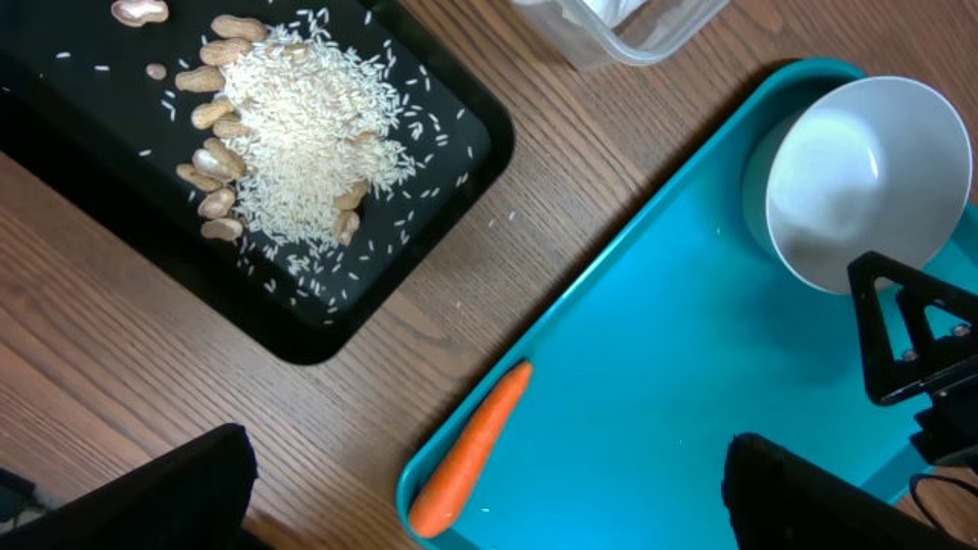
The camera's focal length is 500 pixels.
1. Measure the sideways offset of the carrot from the jaws. Tell me briefly.
Best guess: 33 mm to the left.
2. How far forward until the jaws are level with the teal tray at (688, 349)? Tell me briefly.
Something like 214 mm.
3. Does the small white cup lie left or right of the jaws? Tell me briefly.
From what I can see, right.
4. The teal tray, left or right of the fingertips, and how much? Tell me briefly.
Around 137 mm to the right.
